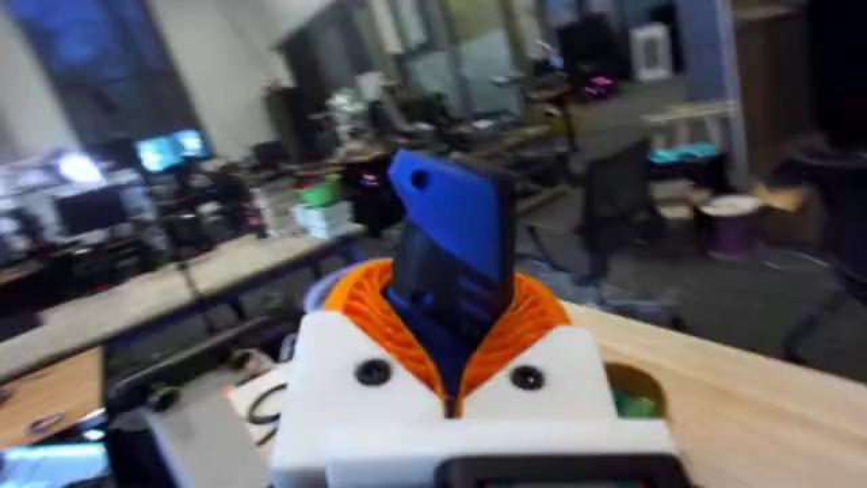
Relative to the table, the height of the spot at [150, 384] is 33cm.
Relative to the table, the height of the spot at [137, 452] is 29cm.
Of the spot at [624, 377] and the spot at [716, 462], the spot at [716, 462] is lower.
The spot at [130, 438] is 30cm above the table.
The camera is 46cm above the table.
